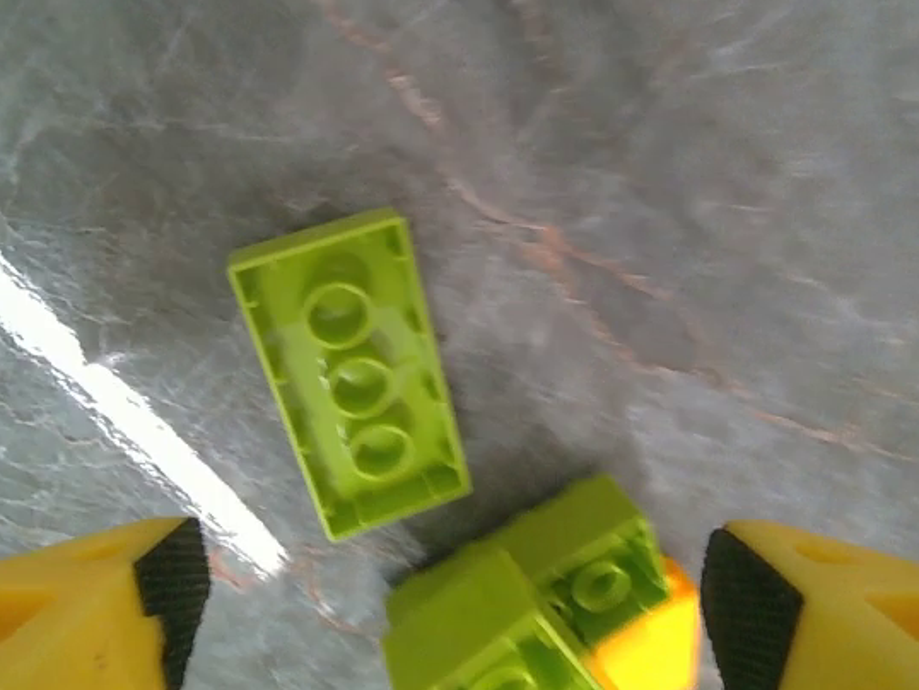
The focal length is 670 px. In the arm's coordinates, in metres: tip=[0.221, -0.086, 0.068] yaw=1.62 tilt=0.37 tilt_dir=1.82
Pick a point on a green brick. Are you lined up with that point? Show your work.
Green brick: pixel (485, 646)
Going straight down, the gripper lands at: (376, 402)
Gap right in the picture ~ 0.010 m
Gap up in the picture ~ -0.037 m
Picture right, in the arm's axes = (cos(yaw), sin(yaw)) = (cos(1.62), sin(1.62)) = (-0.049, 0.999)
Picture up, in the arm's axes = (-sin(yaw), cos(yaw)) = (-0.999, -0.049)
Move = gap right * picture right + gap up * picture up = 0.010 * (-0.049, 0.999) + (-0.037) * (-0.999, -0.049) = (0.036, 0.012) m
Target = tip + move = (0.221, -0.086) + (0.036, 0.012) = (0.257, -0.074) m
Length of the move = sqrt(0.036**2 + 0.012**2) = 0.038 m
Lined up (within 0.02 m)? 0.038 >= 0.02, so no
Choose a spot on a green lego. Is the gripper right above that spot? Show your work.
Green lego: pixel (330, 299)
Going straight down, the gripper lands at: (376, 402)
Gap right in the picture ~ -0.007 m
Gap up in the picture ~ 0.022 m
Picture right, in the arm's axes = (cos(yaw), sin(yaw)) = (cos(1.62), sin(1.62)) = (-0.049, 0.999)
Picture up, in the arm's axes = (-sin(yaw), cos(yaw)) = (-0.999, -0.049)
Move = gap right * picture right + gap up * picture up = -0.007 * (-0.049, 0.999) + 0.022 * (-0.999, -0.049) = (-0.022, -0.008) m
Target = tip + move = (0.221, -0.086) + (-0.022, -0.008) = (0.199, -0.094) m
Length of the move = sqrt((-0.022)**2 + (-0.008)**2) = 0.023 m
Lined up (within 0.02 m)? 0.023 >= 0.02, so no
